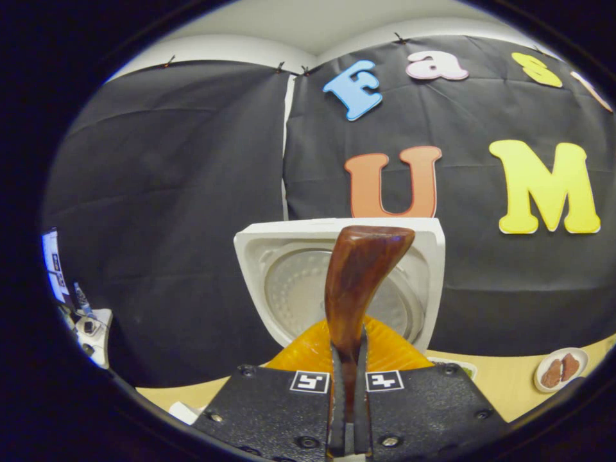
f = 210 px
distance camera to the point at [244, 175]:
76.8 cm
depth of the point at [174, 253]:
67.1 cm
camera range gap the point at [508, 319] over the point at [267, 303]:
5.9 cm
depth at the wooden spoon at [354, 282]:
8.3 cm
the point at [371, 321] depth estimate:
12.3 cm
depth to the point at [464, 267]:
40.1 cm
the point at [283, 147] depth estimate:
81.1 cm
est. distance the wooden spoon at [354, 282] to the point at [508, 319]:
58.6 cm
